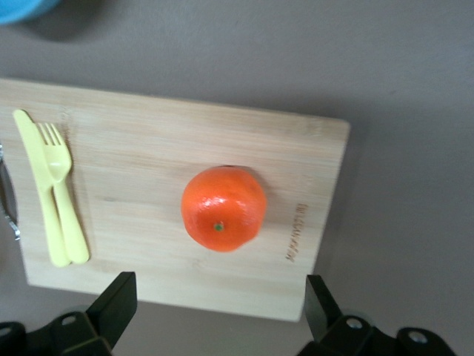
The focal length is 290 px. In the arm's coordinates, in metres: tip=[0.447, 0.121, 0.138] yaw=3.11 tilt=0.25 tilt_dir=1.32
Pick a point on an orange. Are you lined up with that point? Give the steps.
Orange: at (224, 200)
Where the gripper would land: (231, 226)
Error right in the image ≈ -0.005 m
Error up in the image ≈ 0.022 m
Image right, in the arm's axes = (cos(yaw), sin(yaw)) = (cos(3.11), sin(3.11)) = (-1.000, 0.032)
Image up, in the arm's axes = (-sin(yaw), cos(yaw)) = (-0.032, -1.000)
Move = error right × image right + error up × image up = -0.005 × (-1.000, 0.032) + 0.022 × (-0.032, -1.000) = (0.004, -0.022) m
Target = tip + move = (0.447, 0.121) + (0.004, -0.022) = (0.451, 0.099) m
Length of the move = √(0.004² + (-0.022)²) = 0.022 m
Lined up (within 0.02 m)? 0.022 ≥ 0.02, so no
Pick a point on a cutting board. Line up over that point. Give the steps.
Cutting board: at (138, 147)
Where the gripper would land: (231, 226)
Error right in the image ≈ -0.091 m
Error up in the image ≈ 0.054 m
Image right, in the arm's axes = (cos(yaw), sin(yaw)) = (cos(3.11), sin(3.11)) = (-1.000, 0.032)
Image up, in the arm's axes = (-sin(yaw), cos(yaw)) = (-0.032, -1.000)
Move = error right × image right + error up × image up = -0.091 × (-1.000, 0.032) + 0.054 × (-0.032, -1.000) = (0.089, -0.057) m
Target = tip + move = (0.447, 0.121) + (0.089, -0.057) = (0.536, 0.064) m
Length of the move = √(0.089² + (-0.057)²) = 0.106 m
Lined up already (within 0.02 m)? 0.106 ≥ 0.02, so no
